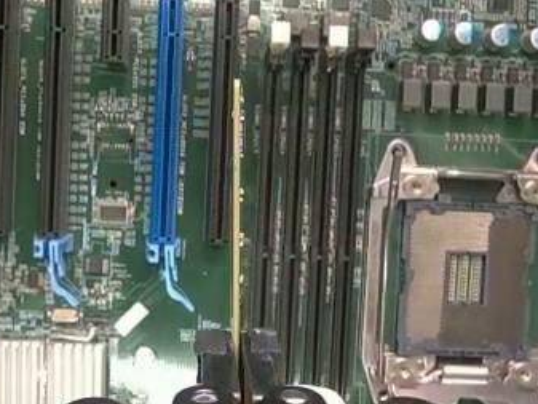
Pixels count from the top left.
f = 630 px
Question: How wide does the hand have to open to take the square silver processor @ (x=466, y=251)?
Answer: about 4.9cm

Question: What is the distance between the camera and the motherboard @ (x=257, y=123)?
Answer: about 23.7cm

